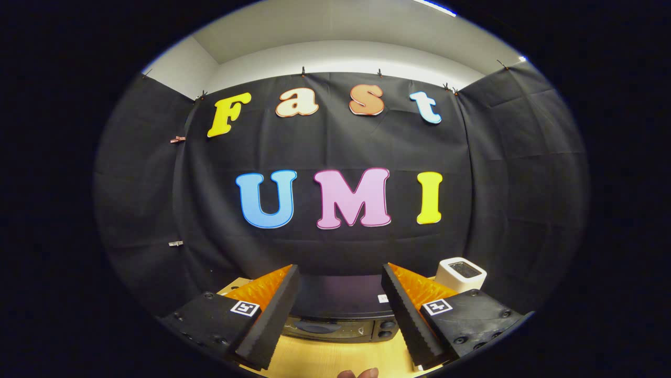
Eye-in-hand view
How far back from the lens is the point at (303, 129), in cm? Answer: 80.9 centimeters.
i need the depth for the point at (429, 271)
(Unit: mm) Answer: 796 millimeters.
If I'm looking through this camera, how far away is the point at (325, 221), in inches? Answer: 31.4 inches.
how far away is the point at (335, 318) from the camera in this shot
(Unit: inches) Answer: 11.1 inches.
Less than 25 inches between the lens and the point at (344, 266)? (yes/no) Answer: No.
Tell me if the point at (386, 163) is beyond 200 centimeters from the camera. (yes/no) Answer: No.
